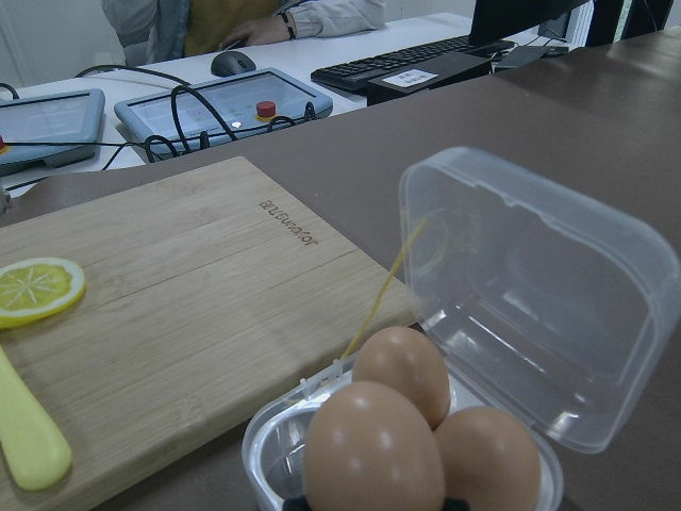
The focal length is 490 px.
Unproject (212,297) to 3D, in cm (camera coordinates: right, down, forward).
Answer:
(-7.9, 2.4, 30.5)

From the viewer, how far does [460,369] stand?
234 millimetres

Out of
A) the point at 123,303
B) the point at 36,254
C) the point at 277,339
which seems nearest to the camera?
the point at 277,339

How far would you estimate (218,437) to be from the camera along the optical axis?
0.813 ft

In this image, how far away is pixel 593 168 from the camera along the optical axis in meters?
0.464

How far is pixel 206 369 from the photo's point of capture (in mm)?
261

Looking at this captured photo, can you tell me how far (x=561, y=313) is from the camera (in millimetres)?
207

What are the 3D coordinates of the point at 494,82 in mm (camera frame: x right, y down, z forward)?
(205, -235, 662)

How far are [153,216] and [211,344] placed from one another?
15.0 centimetres

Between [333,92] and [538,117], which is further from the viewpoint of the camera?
[333,92]

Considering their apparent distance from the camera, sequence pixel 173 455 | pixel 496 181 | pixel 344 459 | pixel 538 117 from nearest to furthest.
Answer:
pixel 344 459
pixel 496 181
pixel 173 455
pixel 538 117

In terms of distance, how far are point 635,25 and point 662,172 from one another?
1.969ft

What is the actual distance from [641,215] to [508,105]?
245 mm

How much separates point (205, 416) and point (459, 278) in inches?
5.46

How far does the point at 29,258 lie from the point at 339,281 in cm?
21.4

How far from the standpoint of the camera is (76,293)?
298mm

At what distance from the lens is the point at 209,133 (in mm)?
716

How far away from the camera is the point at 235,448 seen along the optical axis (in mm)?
243

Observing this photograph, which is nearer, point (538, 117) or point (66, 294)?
point (66, 294)

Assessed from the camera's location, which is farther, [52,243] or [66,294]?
[52,243]

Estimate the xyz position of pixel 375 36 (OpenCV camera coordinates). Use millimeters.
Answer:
(86, -558, 1246)

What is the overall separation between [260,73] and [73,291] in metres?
0.720

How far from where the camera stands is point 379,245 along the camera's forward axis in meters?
0.370
